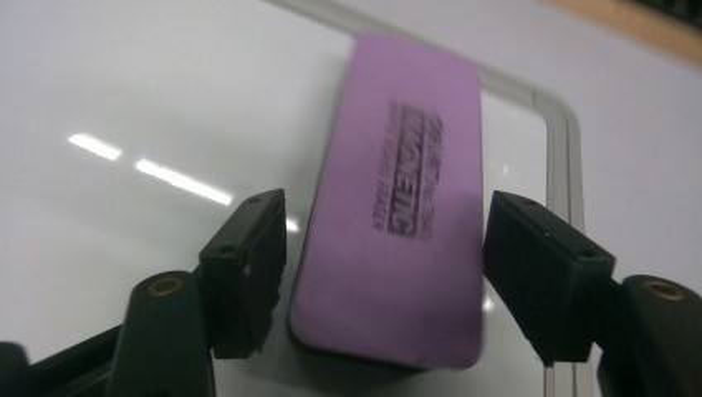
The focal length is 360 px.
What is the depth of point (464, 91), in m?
0.128
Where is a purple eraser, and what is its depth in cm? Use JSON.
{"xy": [388, 293], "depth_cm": 7.8}
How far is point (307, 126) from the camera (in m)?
0.143
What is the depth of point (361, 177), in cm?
8.9
